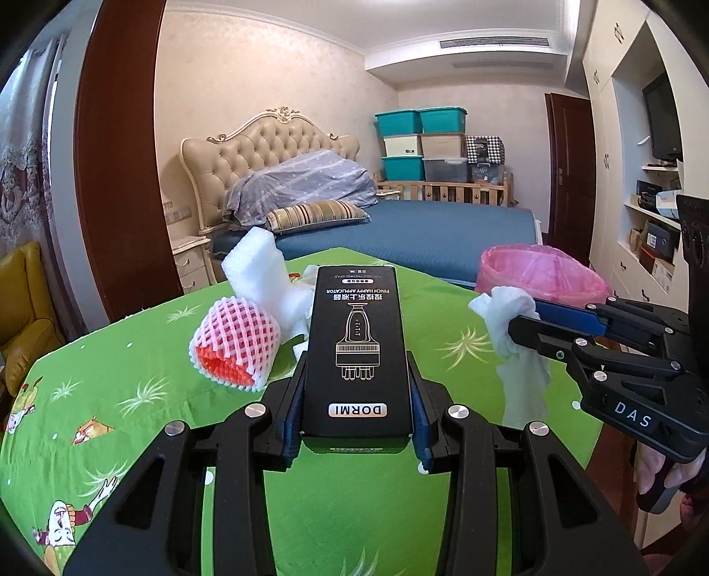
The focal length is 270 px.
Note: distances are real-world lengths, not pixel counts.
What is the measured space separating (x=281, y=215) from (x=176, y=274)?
790 millimetres

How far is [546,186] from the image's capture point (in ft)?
9.600

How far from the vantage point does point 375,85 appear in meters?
3.094

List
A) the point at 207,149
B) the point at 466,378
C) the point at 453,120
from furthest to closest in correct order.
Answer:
the point at 453,120 → the point at 207,149 → the point at 466,378

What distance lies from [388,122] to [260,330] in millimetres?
3680

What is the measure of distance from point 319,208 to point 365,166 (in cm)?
214.7

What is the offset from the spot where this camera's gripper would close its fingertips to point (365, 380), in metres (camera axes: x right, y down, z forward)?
(0.004, -0.004, -0.035)

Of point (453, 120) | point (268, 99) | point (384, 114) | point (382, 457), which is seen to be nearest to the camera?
point (382, 457)

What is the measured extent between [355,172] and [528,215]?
4.625 feet

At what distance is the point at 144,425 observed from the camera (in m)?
0.183

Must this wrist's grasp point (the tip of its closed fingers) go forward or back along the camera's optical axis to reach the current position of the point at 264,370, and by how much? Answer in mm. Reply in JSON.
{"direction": "forward", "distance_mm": 100}

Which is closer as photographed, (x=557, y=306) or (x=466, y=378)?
(x=557, y=306)

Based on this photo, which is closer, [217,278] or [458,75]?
[217,278]

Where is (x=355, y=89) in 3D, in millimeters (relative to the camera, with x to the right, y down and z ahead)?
(-12, -2617, 2801)

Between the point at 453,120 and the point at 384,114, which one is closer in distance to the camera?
the point at 453,120

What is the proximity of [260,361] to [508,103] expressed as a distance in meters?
4.303

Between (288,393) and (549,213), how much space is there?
4.189 metres

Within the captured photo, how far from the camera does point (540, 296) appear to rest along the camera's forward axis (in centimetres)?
29.5

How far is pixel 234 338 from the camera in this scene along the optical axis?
213mm

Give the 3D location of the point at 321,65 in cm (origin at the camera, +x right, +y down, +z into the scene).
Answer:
(-39.9, -259.3, 229.3)

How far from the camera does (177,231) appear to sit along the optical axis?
1640mm

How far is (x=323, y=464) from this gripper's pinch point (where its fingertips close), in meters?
0.095

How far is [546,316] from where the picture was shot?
0.147 m

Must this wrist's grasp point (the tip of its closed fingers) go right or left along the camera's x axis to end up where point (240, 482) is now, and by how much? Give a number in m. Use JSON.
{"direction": "left", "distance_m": 0.026}

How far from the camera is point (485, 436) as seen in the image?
0.064 m

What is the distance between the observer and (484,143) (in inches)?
99.06

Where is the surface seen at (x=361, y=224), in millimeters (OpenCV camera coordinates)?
(29, -378, 1473)
